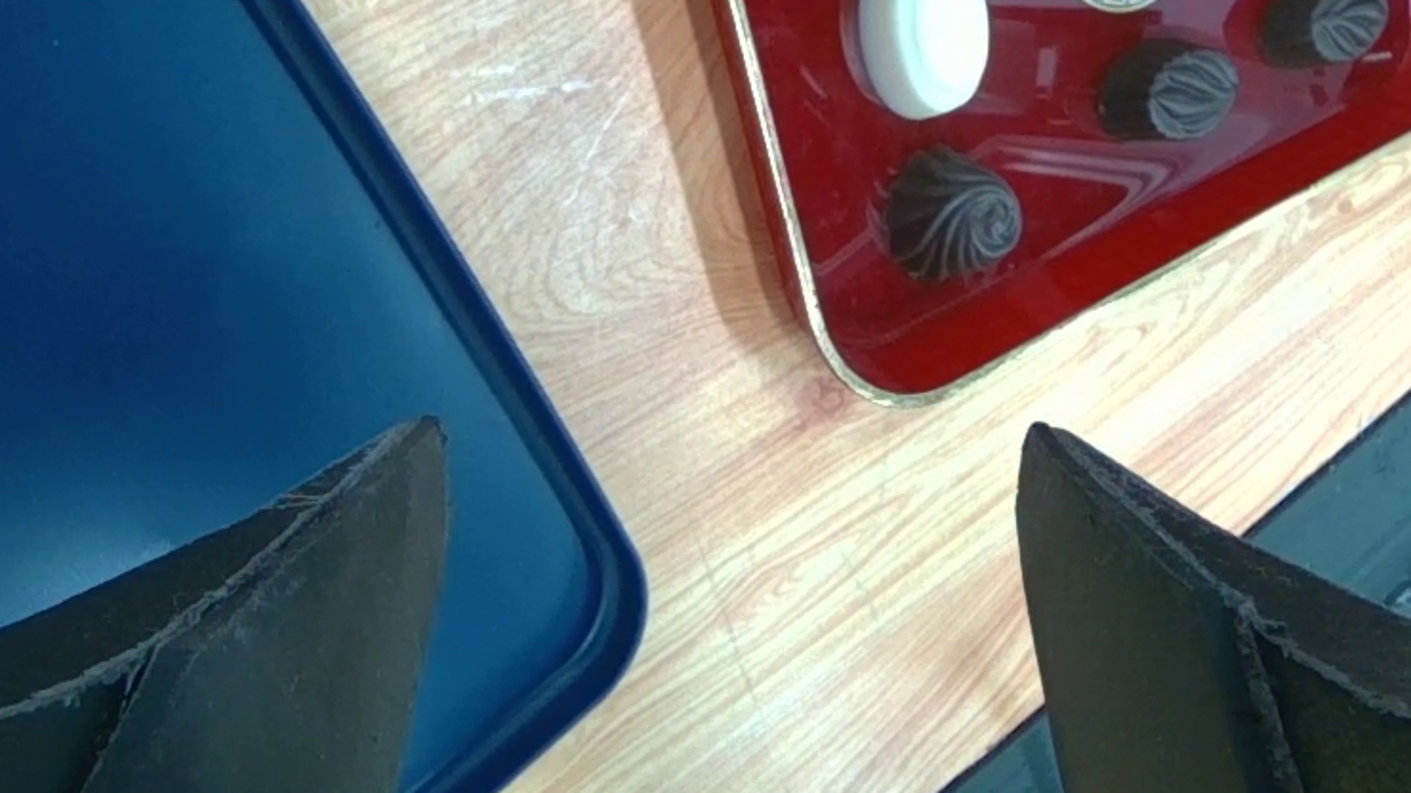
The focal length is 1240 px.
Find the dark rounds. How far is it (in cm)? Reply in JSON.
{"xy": [954, 210], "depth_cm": 26.1}
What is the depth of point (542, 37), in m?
0.225
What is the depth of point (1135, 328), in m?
0.322
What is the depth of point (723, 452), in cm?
26.2
